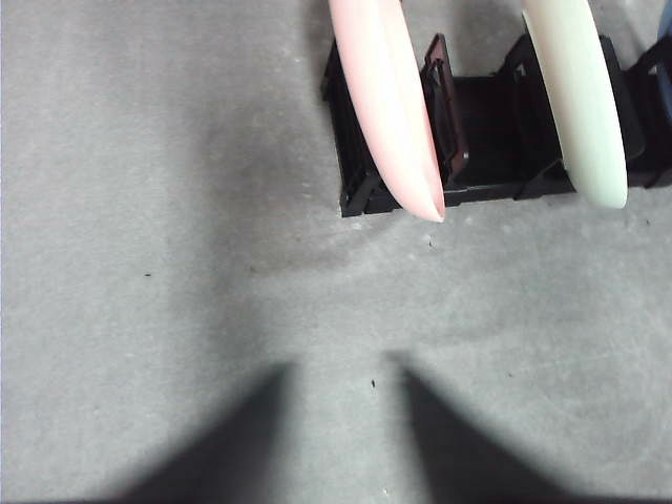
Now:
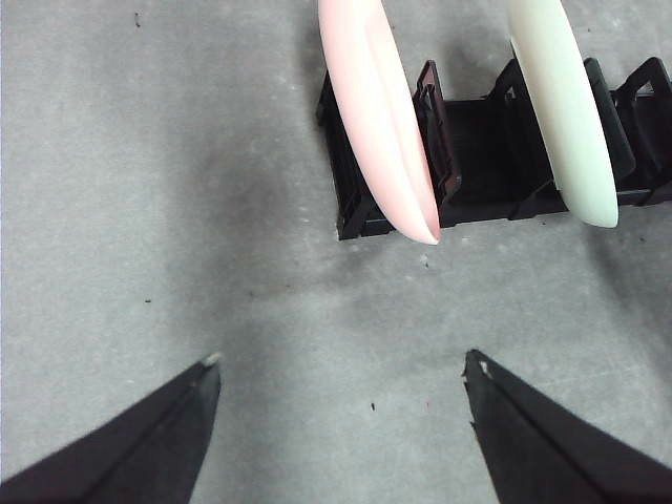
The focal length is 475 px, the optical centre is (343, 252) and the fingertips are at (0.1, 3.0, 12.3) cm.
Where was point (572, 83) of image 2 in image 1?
[587, 61]
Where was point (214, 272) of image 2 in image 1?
[215, 247]
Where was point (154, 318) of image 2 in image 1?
[154, 292]
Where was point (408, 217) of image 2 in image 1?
[414, 195]
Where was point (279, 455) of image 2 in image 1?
[279, 429]
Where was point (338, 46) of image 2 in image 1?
[348, 21]
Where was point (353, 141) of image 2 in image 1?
[360, 118]
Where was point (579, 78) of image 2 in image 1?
[594, 55]
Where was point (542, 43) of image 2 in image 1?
[556, 16]
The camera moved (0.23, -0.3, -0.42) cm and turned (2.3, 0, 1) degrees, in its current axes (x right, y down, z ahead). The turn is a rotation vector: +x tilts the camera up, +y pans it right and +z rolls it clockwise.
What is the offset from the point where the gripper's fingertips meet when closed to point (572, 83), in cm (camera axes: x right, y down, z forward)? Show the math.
Match in image 1: (587, 61)
Lens distortion: small
Corrected for the turn = (587, 61) rotated by (-2.3, 0, -1) degrees = (580, 79)
Shift in x = 580 − 572 = 8 px, too small to triangulate
Depth ≈ 27.9 cm
Right of the camera ≈ 13.3 cm
Down from the camera ≈ -9.8 cm
From the fingertips = (right, down, depth) − fingertips = (13.3, -9.8, 27.9) − (0.1, 3.0, 12.3) = (13.2, -12.8, 15.6) cm
Would the fingertips close on that exact spot? no
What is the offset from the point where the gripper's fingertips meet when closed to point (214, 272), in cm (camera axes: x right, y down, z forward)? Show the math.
Match in image 1: (215, 247)
Lens distortion: small
Corrected for the turn = (215, 247) rotated by (-2.3, 0, -1) degrees = (215, 268)
Shift in y = 268 − 272 = -4 px, too small to triangulate
Depth ≈ 36.0 cm
Right of the camera = (x − centre x) × depth ÷ focal length = (214 − 343) × 36.0 ÷ 475 = -9.8 cm
Down from the camera = (y − centre y) × depth ÷ focal length = (272 − 252) × 36.0 ÷ 475 = 1.5 cm
From the fingertips = (right, down, depth) − fingertips = (-9.8, 1.5, 36.0) − (0.1, 3.0, 12.3) = (-9.9, -1.5, 23.7) cm
Would the fingertips close on that exact spot? no
